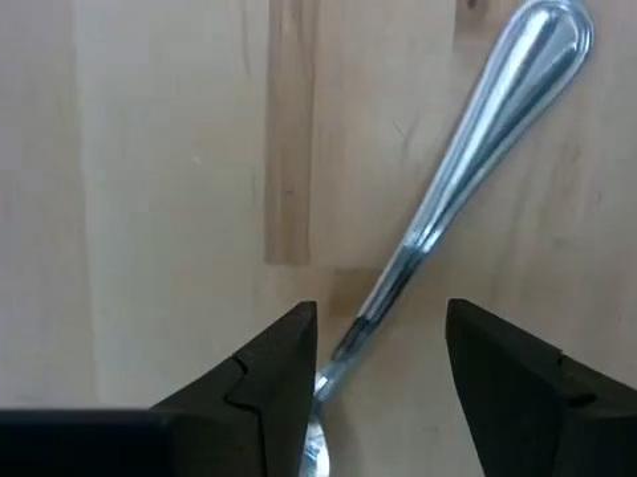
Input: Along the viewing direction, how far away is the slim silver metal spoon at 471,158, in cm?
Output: 10.7 cm.
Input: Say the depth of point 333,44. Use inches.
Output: 4.0 in.
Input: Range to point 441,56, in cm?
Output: 10.3 cm.
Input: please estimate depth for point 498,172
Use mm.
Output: 108 mm.
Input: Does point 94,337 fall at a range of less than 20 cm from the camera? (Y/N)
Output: Y.
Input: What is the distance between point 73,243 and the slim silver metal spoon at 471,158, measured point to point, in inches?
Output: 4.1 in.
